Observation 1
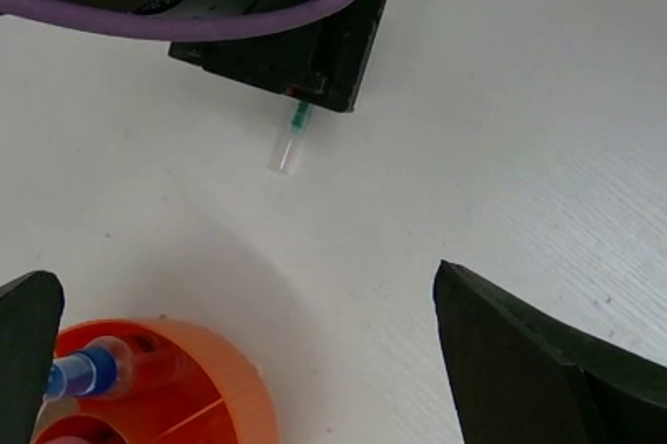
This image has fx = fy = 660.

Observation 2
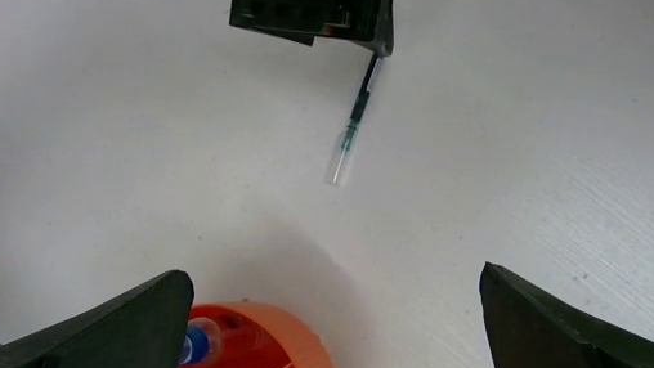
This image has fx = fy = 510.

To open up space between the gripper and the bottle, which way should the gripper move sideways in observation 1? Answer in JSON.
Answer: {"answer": "right"}
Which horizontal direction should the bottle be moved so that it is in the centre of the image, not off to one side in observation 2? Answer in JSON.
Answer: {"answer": "right"}
